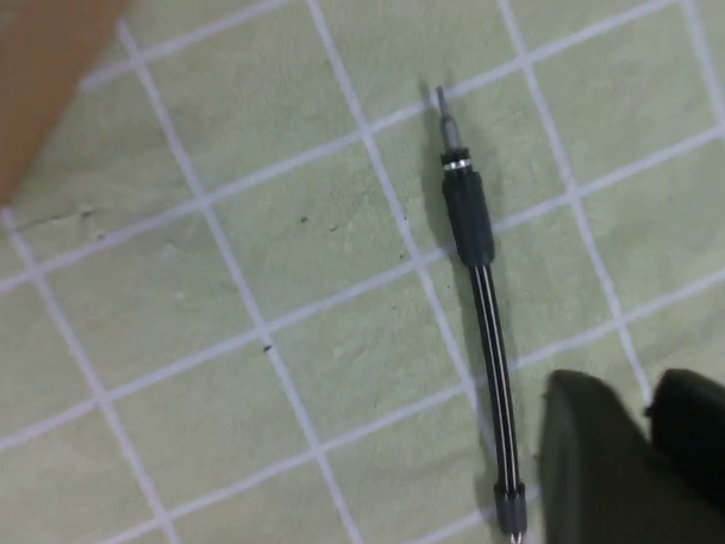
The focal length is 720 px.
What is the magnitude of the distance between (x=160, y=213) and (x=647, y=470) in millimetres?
149

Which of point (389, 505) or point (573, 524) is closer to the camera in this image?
point (573, 524)

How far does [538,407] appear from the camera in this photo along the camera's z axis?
21.4 centimetres

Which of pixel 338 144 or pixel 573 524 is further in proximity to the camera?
pixel 338 144

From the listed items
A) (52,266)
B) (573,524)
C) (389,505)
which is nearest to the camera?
(573,524)

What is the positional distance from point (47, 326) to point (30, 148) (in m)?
0.05

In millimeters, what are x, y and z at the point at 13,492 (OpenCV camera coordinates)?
(-98, 62, 203)

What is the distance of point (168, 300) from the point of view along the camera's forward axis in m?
0.20

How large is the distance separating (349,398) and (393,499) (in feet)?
0.11

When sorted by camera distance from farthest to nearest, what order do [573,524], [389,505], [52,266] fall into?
[389,505], [52,266], [573,524]

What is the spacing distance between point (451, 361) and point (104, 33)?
0.13 meters

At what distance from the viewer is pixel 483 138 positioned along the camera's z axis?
20.0 centimetres

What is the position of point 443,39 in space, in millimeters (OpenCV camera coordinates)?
(22, -62, 196)

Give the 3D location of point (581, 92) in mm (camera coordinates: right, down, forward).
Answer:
(60, -49, 201)

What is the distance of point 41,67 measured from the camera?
154mm

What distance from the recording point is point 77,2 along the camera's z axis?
6.00 inches

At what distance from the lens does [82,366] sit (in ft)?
0.65

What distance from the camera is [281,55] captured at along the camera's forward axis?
19.3 cm

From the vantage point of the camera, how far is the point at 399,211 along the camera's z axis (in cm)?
20.1

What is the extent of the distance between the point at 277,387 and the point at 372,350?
0.03m

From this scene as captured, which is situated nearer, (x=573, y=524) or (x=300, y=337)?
(x=573, y=524)

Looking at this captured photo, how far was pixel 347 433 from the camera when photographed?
0.21 m

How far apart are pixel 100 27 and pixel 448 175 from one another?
9.5 cm
